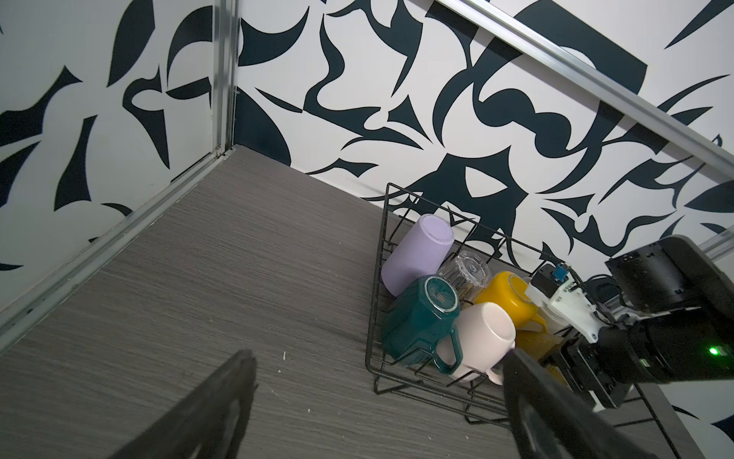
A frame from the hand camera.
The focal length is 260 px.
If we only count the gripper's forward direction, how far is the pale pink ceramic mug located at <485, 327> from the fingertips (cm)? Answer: approximately 17.5 cm
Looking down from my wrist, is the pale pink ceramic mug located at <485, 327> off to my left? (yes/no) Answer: no
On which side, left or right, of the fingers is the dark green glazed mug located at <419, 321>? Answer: right
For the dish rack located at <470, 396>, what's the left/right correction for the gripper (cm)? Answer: right 14.8 cm
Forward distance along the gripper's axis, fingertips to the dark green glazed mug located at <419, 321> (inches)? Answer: approximately 6.6 in
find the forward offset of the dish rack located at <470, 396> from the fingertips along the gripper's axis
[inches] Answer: approximately 7.0 in
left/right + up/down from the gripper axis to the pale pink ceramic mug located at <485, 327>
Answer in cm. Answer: right 14.4 cm, down 17.8 cm
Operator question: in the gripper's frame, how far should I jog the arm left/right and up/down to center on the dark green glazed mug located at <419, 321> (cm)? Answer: right 5.5 cm, down 15.8 cm
